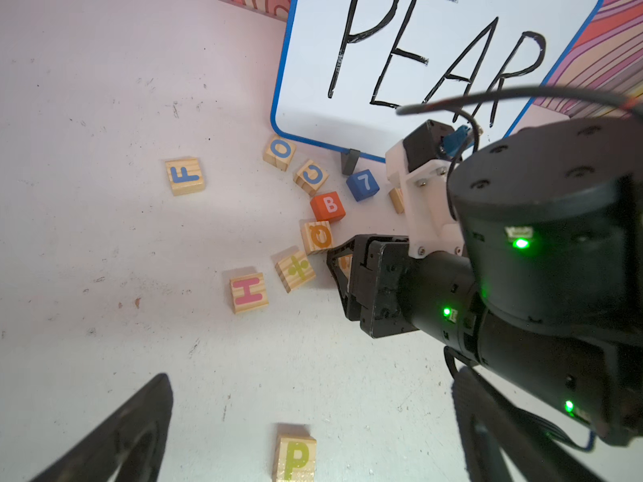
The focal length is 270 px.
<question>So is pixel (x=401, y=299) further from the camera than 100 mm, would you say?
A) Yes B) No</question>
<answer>A</answer>
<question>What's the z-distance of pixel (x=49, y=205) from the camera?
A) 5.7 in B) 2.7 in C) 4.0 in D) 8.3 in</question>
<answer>D</answer>
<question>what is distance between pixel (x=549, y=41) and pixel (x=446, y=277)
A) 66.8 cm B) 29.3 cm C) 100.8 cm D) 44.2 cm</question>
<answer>B</answer>
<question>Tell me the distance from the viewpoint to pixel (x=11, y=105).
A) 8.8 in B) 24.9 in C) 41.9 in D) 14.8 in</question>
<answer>A</answer>
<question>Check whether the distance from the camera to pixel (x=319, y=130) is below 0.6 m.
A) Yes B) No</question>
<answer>A</answer>
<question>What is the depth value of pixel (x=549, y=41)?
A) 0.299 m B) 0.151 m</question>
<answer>A</answer>
